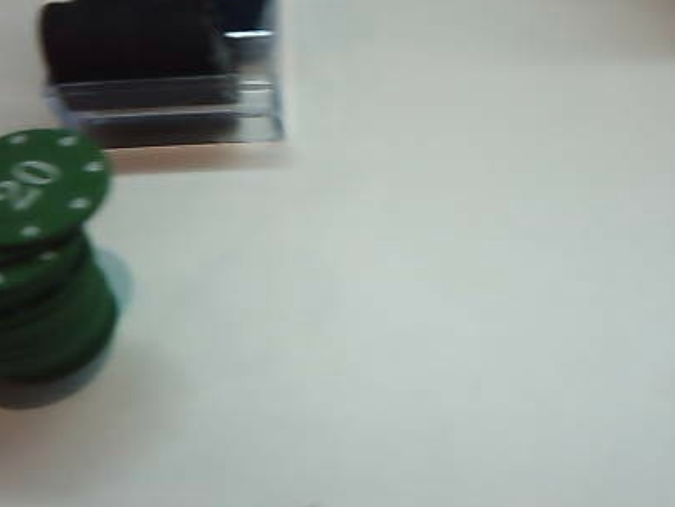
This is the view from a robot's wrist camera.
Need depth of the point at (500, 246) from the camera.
23.5 centimeters
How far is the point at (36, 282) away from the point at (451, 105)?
16.1 centimeters
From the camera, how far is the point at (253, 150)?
26.8 centimeters
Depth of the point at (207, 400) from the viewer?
20.8 centimeters
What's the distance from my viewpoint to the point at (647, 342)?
21.1 centimeters
